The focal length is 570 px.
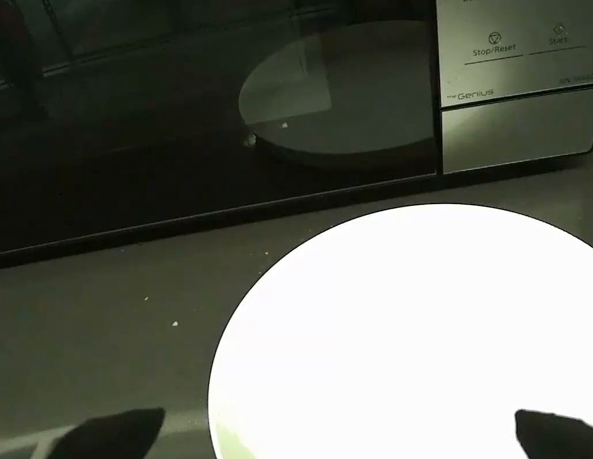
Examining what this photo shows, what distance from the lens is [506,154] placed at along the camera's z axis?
297 mm

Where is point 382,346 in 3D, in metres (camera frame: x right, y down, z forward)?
(0.038, 0.052, 0.245)

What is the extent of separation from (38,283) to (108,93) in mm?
132

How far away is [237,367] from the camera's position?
9.37 inches

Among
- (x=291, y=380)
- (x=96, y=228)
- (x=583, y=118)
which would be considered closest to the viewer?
(x=291, y=380)

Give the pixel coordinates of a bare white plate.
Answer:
[441, 398]

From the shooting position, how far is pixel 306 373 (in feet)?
0.80

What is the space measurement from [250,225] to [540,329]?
174 mm

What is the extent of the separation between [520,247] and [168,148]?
0.599 ft

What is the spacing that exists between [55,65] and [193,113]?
6.8cm

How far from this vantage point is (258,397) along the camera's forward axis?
0.23m

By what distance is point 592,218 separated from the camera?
280mm

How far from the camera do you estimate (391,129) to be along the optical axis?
28.8 cm

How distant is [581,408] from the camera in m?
0.20

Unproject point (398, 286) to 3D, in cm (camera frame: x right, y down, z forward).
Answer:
(4.9, 2.7, 26.5)

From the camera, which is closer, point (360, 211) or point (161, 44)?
point (161, 44)

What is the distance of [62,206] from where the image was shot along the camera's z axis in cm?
31.9

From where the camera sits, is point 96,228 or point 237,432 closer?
point 237,432
